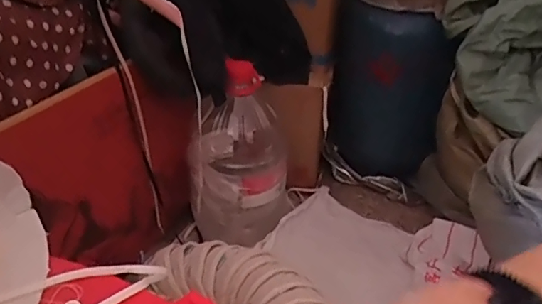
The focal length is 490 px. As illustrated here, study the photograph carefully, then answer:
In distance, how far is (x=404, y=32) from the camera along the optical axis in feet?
3.727

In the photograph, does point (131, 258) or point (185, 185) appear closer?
point (131, 258)

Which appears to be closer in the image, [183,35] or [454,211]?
[183,35]

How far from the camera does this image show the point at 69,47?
0.761 meters

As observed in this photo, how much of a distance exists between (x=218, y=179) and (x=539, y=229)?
62.5 cm

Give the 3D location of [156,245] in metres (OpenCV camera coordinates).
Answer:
(-0.258, 0.211, 1.102)

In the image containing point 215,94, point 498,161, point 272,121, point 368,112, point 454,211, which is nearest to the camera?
point 498,161

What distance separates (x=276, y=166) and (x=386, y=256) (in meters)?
0.350

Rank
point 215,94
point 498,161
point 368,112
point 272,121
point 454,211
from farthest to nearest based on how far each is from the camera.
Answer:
point 368,112
point 454,211
point 272,121
point 215,94
point 498,161

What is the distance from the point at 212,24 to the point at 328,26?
298 mm

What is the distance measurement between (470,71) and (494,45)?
0.266ft

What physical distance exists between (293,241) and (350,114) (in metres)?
0.444

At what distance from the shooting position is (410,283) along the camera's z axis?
1093 mm

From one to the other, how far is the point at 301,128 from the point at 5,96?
71.1 cm

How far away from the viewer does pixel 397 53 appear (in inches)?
47.32

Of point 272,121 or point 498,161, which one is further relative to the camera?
point 272,121

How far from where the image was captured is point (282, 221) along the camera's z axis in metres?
1.176

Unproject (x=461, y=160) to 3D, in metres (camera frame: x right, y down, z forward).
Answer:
(0.454, 0.021, 1.162)

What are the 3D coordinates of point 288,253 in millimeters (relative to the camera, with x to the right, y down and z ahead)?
(40, 233, 1122)

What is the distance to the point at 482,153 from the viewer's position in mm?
1107

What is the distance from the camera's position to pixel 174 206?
117.1 centimetres

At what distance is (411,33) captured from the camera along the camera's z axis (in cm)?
113.2

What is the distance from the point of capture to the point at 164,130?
103.3 centimetres
